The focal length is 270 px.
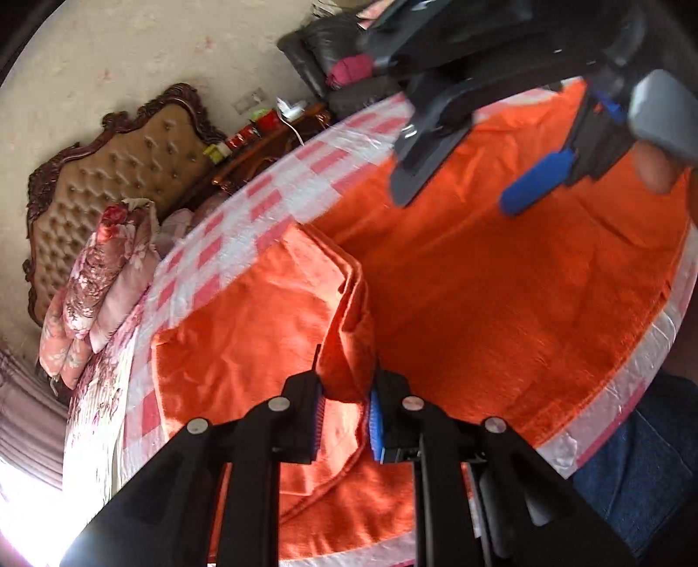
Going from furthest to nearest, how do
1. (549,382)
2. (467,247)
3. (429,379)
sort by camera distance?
1. (467,247)
2. (429,379)
3. (549,382)

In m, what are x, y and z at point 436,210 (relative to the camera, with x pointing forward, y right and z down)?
(0.180, 0.063, -0.056)

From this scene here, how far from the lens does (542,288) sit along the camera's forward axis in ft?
0.381

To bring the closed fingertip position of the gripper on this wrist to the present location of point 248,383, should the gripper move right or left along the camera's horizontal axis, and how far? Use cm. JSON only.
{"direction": "left", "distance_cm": 6.8}

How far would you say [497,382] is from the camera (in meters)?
0.105

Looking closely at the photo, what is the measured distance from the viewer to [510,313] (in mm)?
119

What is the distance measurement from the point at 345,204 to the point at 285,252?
63mm

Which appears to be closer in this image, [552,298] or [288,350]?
[552,298]

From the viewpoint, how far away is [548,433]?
80mm

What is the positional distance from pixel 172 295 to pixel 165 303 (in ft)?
0.063

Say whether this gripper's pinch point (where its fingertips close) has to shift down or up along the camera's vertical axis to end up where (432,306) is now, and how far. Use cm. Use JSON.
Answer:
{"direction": "up", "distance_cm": 2.4}

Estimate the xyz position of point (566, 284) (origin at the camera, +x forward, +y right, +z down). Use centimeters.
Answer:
(10.9, 11.7, -0.2)

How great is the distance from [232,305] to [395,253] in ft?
0.461

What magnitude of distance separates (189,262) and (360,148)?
327 millimetres

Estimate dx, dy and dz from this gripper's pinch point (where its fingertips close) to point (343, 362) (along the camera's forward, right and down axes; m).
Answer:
(-0.025, -0.002, -0.005)

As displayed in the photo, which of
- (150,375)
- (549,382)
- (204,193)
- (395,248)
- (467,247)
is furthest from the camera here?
(204,193)

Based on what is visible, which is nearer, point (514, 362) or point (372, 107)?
point (514, 362)

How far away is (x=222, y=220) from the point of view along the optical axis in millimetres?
433

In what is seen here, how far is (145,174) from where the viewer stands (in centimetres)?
102.9

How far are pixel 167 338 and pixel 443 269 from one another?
9.20 inches

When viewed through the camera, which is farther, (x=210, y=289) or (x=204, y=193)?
(x=204, y=193)

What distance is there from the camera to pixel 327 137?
0.450 metres

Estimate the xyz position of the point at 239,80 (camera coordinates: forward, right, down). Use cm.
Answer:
(102.4, -58.0, -110.1)

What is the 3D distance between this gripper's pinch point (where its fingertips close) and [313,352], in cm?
3.6

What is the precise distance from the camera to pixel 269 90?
1120mm

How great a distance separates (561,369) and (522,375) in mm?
20

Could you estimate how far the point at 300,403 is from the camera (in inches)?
3.25
